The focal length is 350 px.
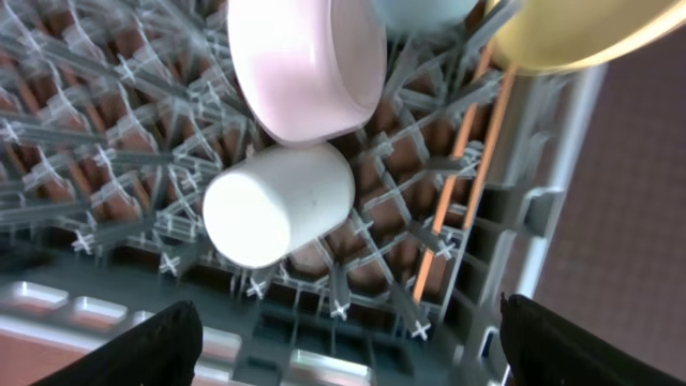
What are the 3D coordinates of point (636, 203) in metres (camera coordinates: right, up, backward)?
(0.265, -0.009, -0.314)

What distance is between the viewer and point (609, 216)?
314 mm

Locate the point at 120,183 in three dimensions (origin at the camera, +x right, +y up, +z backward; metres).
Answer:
(-0.180, 0.008, -0.276)

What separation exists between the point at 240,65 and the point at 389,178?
5.93 inches

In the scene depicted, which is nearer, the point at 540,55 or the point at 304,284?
the point at 540,55

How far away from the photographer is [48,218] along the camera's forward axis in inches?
9.81

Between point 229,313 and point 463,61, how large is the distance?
0.273 meters

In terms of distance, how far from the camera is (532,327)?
80mm

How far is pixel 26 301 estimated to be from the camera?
0.224 metres

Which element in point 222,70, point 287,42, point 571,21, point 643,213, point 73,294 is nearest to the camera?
point 287,42

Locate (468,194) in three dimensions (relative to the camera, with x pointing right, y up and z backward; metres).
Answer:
(0.105, -0.001, -0.298)

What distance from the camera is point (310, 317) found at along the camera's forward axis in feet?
0.962

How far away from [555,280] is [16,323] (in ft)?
1.322

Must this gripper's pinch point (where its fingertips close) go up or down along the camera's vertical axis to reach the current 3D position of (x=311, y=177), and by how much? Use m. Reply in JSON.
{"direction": "up", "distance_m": 0.044}

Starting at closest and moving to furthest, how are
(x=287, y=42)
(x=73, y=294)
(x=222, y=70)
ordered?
(x=287, y=42) < (x=73, y=294) < (x=222, y=70)

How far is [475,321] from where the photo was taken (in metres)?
0.253

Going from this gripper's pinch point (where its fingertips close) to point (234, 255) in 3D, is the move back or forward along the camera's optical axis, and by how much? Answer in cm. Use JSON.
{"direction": "forward", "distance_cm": 10.0}

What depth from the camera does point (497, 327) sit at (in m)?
0.228

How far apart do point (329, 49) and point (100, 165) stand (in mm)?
234

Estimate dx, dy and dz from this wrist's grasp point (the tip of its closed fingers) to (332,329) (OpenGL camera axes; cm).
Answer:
(-1.0, -7.8, -19.1)

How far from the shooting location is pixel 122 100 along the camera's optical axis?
0.939 feet

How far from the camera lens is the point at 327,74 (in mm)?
178

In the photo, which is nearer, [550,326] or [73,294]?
[550,326]

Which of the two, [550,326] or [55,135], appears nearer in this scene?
[550,326]

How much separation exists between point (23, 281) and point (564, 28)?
1.289 feet

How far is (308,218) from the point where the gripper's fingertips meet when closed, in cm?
11.0

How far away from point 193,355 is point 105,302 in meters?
0.192
